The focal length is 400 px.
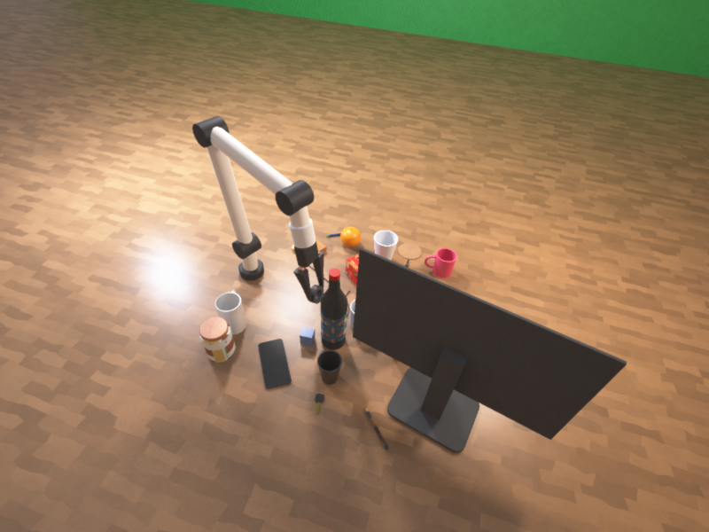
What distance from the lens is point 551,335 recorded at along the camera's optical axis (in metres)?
0.720

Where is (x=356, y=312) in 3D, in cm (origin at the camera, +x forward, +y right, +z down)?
(99.6, 0.6, 11.7)

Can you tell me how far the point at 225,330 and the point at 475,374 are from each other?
0.665m

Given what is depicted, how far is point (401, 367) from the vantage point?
117.4 cm

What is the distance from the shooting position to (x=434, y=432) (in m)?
1.032

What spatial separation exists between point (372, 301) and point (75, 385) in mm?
857

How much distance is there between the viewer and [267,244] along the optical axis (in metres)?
1.525

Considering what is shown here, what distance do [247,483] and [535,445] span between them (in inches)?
28.79

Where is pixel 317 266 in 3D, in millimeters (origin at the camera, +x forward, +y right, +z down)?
(1144, -106, 1)

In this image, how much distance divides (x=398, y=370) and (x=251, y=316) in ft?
1.634

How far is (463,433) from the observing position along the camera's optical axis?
1.034 meters

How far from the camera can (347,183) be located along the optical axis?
1.843 m

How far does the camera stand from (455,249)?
1.556m

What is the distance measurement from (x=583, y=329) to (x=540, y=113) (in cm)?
173.7

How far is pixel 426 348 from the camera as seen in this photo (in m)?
0.938

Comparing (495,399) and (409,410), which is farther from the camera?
(409,410)

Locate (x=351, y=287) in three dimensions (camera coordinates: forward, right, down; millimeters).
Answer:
(1388, -11, 76)

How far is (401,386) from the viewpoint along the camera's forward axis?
3.676 feet

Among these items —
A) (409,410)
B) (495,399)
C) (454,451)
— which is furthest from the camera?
(409,410)

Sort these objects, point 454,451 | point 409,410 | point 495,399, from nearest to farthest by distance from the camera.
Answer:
point 495,399, point 454,451, point 409,410

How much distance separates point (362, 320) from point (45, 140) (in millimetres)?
2006

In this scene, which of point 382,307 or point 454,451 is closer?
point 382,307

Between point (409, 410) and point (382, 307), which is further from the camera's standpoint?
point (409, 410)
